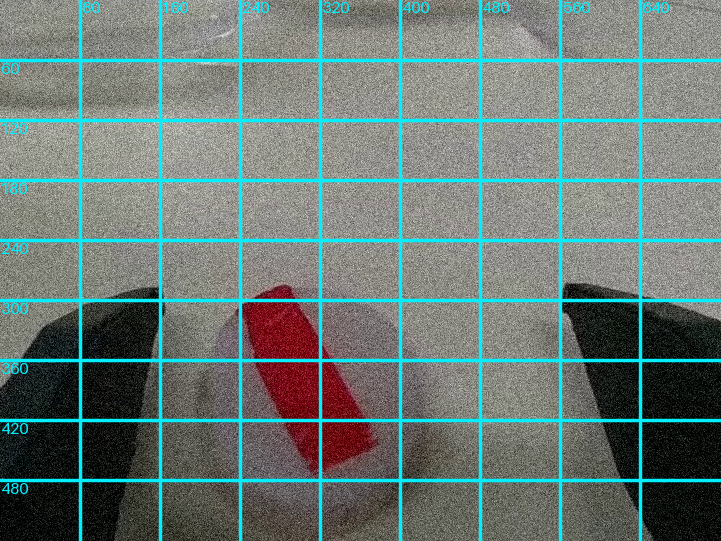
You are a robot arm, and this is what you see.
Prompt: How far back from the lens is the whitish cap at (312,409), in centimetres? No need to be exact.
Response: 9 cm

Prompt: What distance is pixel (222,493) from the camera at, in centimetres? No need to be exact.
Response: 9 cm

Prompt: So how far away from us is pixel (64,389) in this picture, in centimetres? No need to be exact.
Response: 6 cm

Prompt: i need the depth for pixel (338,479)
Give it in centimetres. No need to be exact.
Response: 8 cm

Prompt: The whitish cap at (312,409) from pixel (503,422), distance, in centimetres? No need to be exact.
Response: 3 cm

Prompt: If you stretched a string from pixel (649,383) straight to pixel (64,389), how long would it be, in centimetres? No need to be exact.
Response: 7 cm

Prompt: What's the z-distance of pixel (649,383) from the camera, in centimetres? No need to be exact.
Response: 8 cm

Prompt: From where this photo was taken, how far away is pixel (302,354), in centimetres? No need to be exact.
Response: 9 cm

